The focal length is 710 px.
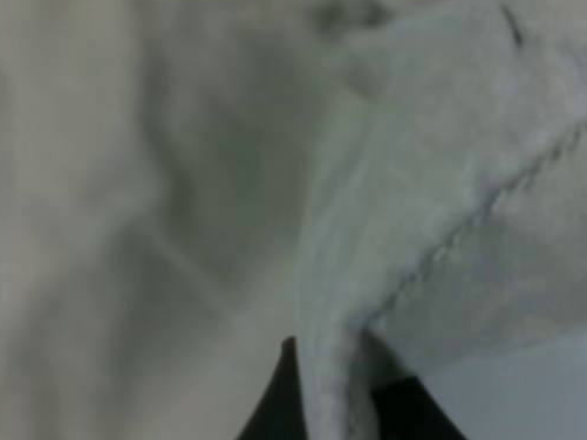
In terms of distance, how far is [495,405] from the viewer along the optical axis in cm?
22.7

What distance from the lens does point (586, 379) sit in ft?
0.737

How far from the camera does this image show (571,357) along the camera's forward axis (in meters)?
0.224

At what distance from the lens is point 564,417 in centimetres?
22.7
